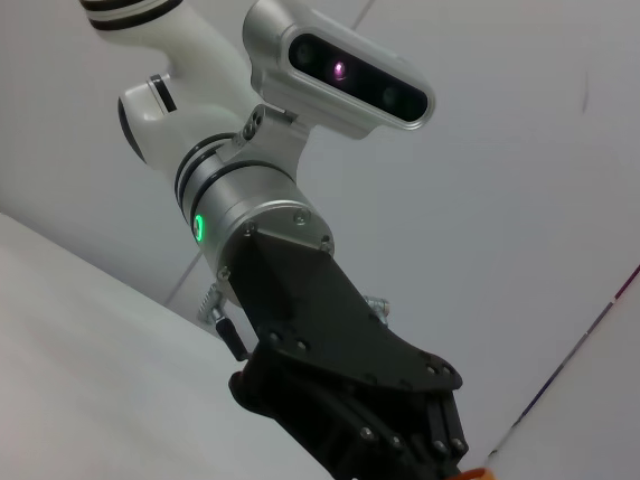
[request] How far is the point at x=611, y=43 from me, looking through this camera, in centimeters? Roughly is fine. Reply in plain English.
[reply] The point at x=611, y=43 sits about 72 centimetres away.
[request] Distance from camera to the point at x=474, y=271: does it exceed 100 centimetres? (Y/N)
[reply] N
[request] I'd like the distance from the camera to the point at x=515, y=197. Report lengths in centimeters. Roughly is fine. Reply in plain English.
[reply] 78 centimetres from the camera.
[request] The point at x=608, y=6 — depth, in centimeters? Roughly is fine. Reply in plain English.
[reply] Around 70 centimetres.
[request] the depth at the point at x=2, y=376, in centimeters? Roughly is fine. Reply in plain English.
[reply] Estimated at 56 centimetres.
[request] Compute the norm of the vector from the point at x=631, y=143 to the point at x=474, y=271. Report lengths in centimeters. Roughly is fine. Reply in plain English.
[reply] Roughly 22 centimetres.
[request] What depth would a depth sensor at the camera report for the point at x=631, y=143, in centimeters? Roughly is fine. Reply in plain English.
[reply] Somewhere near 76 centimetres.
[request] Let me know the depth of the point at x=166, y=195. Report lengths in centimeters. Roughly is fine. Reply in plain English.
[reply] The point at x=166, y=195 sits about 78 centimetres away.
